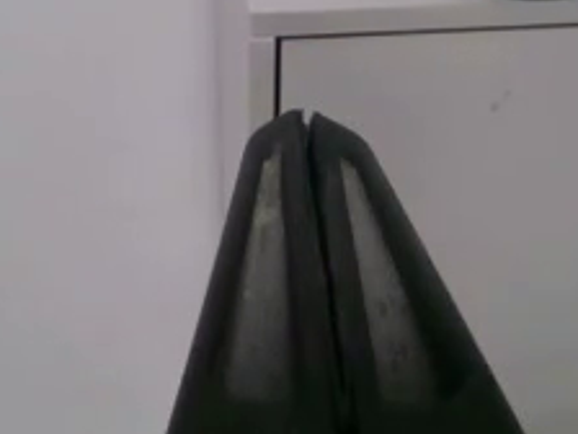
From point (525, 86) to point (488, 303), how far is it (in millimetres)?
109

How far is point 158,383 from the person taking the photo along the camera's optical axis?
2.541ft

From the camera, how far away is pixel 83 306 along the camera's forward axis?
695mm

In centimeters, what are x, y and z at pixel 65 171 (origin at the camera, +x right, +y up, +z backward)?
(-16.5, 3.3, -60.8)

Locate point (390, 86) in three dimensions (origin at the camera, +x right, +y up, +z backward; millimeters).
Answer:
(34, 45, -286)

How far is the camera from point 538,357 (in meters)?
0.398

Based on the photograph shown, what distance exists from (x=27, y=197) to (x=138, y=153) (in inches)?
3.64

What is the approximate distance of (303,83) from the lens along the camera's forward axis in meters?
0.279

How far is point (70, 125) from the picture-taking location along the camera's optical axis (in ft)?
1.914

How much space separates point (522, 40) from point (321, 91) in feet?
0.228

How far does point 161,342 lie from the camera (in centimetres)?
73.8

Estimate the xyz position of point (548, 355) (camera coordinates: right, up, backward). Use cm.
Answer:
(11.9, -6.4, -39.8)

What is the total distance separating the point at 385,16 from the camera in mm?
269

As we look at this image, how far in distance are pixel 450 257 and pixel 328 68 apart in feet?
0.354

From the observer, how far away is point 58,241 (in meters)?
0.646

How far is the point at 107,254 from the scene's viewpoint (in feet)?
2.173
